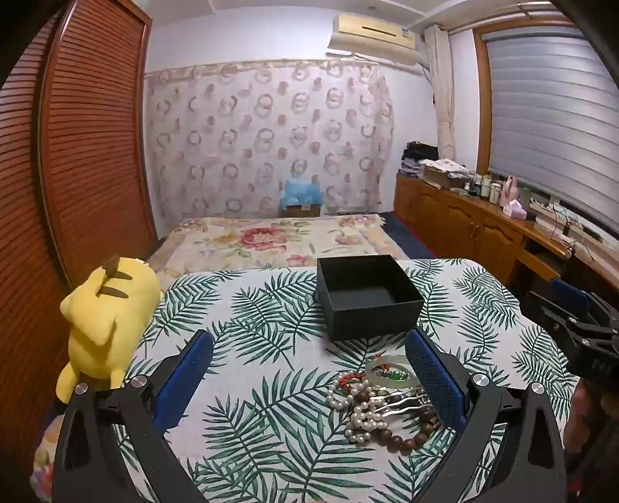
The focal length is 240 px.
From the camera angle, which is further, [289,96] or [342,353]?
[289,96]

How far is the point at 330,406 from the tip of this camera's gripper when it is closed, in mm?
148

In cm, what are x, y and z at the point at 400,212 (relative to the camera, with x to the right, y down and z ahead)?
(92.1, -51.8, 224.4)

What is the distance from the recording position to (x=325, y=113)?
1.831 m

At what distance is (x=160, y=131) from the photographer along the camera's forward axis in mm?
1601

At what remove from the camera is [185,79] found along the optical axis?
1422 millimetres

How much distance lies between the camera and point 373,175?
214.4 cm

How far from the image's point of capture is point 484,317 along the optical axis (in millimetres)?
321

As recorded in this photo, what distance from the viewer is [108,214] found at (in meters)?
0.724

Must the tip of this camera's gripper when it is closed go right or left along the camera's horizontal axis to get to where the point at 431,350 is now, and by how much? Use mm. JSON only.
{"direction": "right", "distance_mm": 51}

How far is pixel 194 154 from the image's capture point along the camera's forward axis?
1.791m

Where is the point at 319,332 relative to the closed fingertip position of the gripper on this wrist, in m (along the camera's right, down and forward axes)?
(0.015, 0.059, 0.186)

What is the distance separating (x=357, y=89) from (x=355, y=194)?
1.049 metres

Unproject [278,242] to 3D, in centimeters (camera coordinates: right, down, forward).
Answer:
(-16.0, -11.3, 123.8)

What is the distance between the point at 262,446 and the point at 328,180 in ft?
7.188

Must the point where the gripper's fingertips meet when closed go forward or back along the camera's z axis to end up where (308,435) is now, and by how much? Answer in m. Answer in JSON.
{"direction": "forward", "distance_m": 0.058}

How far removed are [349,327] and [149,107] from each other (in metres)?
2.426

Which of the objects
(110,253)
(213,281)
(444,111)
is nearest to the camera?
(213,281)

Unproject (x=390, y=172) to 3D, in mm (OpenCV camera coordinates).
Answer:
(830, -920, 2190)

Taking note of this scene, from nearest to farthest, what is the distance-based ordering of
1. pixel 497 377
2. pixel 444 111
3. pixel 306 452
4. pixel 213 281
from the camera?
pixel 306 452, pixel 497 377, pixel 213 281, pixel 444 111

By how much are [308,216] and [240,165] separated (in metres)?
0.780

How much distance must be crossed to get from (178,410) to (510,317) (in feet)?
1.592

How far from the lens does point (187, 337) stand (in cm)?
29.6

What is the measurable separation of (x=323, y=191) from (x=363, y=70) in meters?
1.300

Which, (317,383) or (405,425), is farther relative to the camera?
(317,383)

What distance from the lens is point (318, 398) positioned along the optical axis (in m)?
0.228

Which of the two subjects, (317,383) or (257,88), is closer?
(317,383)
